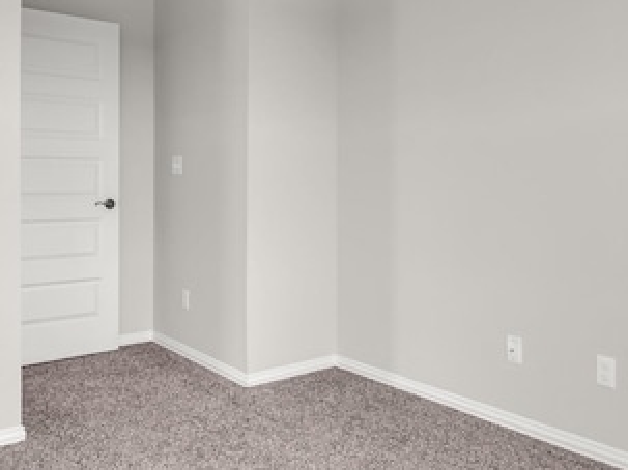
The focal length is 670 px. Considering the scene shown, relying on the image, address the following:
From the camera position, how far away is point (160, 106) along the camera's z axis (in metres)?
4.27

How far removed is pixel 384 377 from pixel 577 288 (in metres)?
1.24

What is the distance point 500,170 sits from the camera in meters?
3.00

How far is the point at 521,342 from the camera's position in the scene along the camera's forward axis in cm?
298

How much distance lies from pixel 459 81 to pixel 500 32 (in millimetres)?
305

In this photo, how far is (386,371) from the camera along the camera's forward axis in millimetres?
3646

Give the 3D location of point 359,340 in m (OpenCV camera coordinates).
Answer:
(0.25, 0.58, 3.81)

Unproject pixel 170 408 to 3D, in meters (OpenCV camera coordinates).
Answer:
(-0.68, 0.81, 3.20)

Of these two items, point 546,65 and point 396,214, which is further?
point 396,214

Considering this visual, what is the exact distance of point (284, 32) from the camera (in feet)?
11.6

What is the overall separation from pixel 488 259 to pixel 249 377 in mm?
1372

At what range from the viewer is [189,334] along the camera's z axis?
4077 millimetres

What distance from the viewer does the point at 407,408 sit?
10.7 feet

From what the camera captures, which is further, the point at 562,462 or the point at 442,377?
the point at 442,377

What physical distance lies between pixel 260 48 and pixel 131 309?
1.96 m

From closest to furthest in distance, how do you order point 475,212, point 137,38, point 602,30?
point 602,30 → point 475,212 → point 137,38

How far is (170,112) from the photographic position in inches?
163

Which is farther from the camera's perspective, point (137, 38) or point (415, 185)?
point (137, 38)

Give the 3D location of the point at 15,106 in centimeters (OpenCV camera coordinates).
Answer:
(-122, -52, 264)

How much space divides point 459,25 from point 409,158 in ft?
2.27

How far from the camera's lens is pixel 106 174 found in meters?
4.13

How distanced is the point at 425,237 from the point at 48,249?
7.25 ft

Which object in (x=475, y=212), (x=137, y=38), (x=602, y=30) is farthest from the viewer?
(x=137, y=38)
